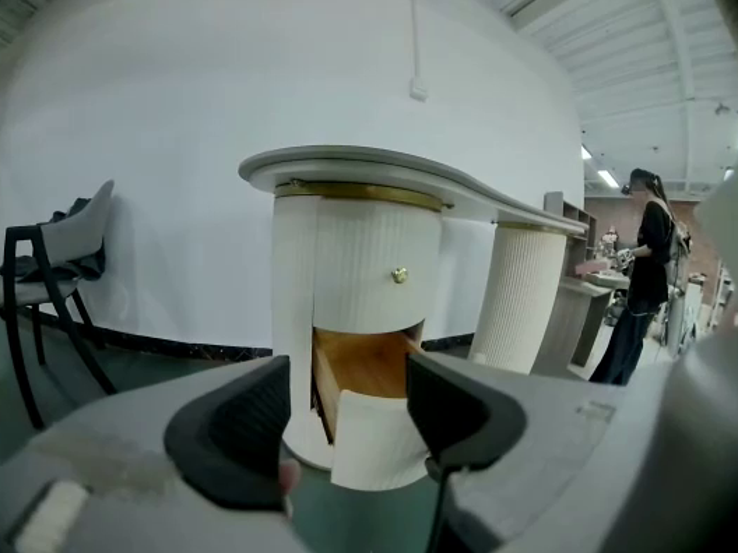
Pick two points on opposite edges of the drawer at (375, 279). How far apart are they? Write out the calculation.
Real size ≈ 21.4 cm
Opposite edges: (373, 332), (380, 201)
Size in pixels = √((380 - 373)² + (332 - 201)²) = 131 px
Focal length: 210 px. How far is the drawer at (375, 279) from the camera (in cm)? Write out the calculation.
Depth = focal length × real size / size in pixels = 210 × 21.4 / 131 = 34.3 cm
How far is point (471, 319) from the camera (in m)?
1.060
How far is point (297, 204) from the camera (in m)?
0.344
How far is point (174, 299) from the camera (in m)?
0.735
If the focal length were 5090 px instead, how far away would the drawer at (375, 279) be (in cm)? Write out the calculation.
Depth = focal length × real size / size in pixels = 5090 × 21.4 / 131 = 831.5 cm
